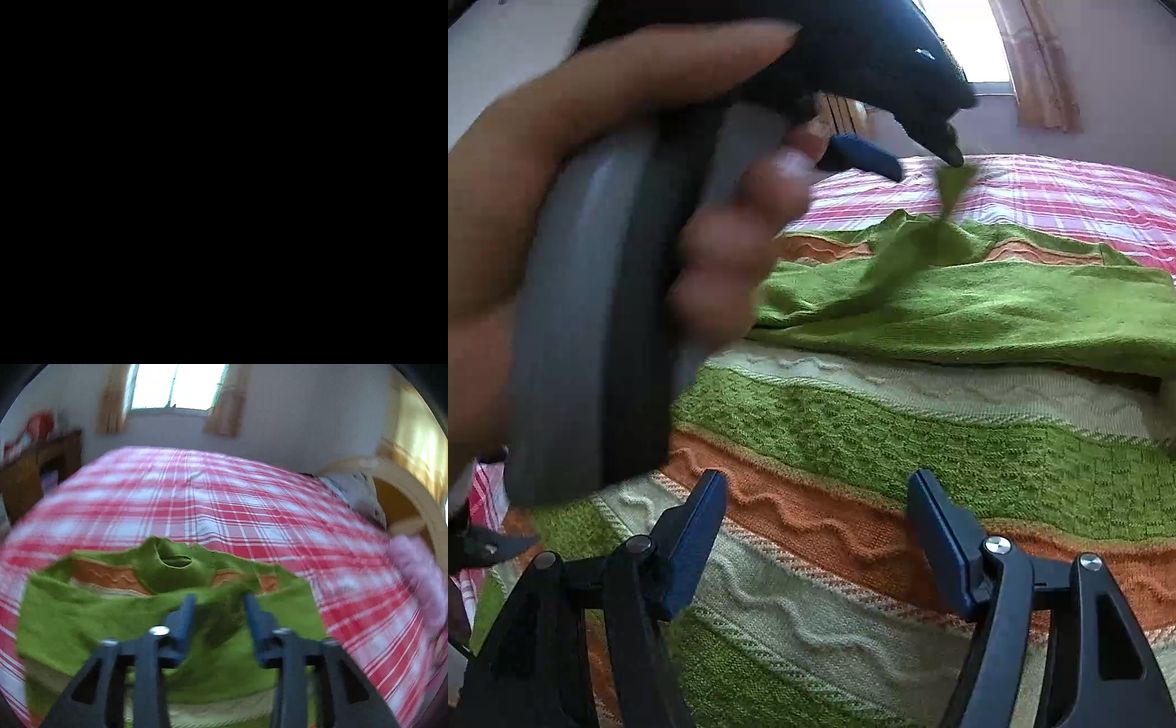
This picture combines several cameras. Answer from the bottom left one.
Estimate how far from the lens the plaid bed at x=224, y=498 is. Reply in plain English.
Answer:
44.3 centimetres.
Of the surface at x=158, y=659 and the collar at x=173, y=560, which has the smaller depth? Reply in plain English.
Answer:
The surface at x=158, y=659 is nearer.
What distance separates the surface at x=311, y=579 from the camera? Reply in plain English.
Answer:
It's roughly 27.8 centimetres from the lens.
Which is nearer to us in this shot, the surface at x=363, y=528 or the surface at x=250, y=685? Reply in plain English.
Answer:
The surface at x=250, y=685, it seems.
